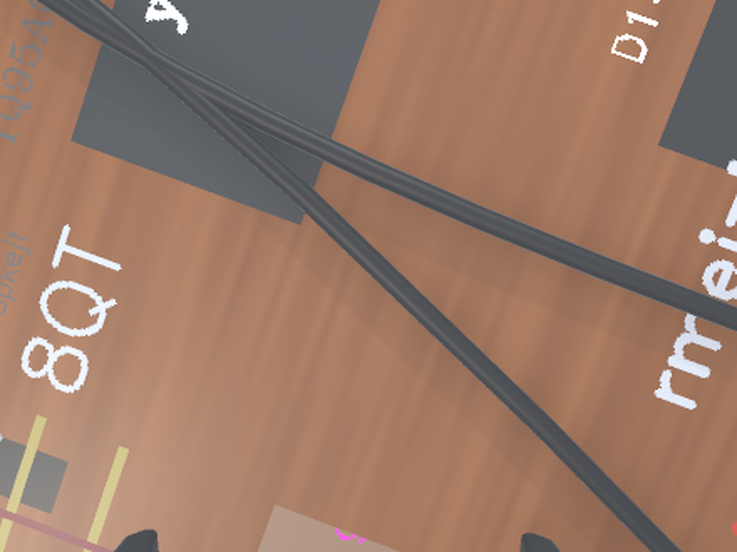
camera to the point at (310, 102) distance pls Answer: Close to 112 mm.
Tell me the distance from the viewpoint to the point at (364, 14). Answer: 110 mm, roughly.
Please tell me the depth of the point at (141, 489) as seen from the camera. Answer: It's 118 mm away.
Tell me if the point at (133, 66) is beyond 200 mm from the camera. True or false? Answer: False
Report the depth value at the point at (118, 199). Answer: The depth is 114 mm.
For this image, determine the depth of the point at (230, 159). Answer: Estimated at 113 mm.
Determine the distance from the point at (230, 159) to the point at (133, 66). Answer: Roughly 19 mm in a straight line.
